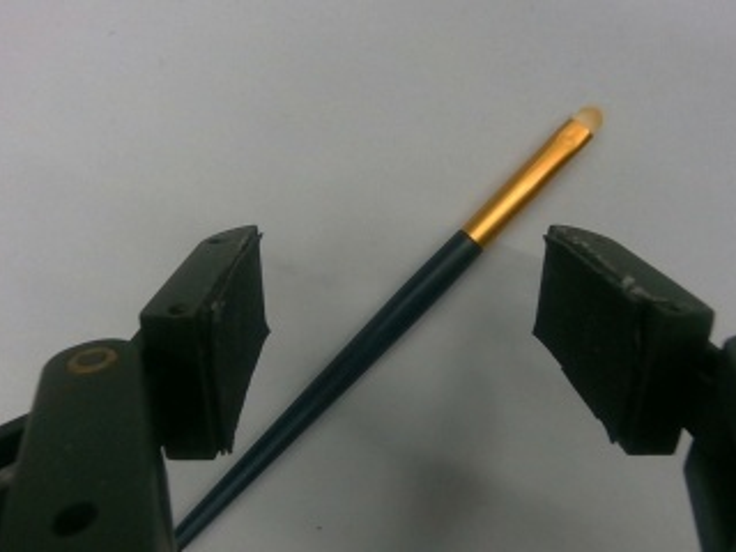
The dark pencil @ (376, 320) lies at roughly 4.8 inches from the camera.
The segment joining the point at (691, 129) and the dark pencil @ (376, 320) has a length of 3.4 inches.
Along the camera's viewing axis, the point at (201, 217) is 4.9 inches out.
Of the point at (208, 290) and the point at (445, 79), the one with the larger depth is the point at (445, 79).
The 3D distance between the point at (445, 79) and the point at (208, 290) comes to 3.1 inches.
The 3D distance between the point at (304, 242) and the point at (336, 507) comes to 2.6 inches.
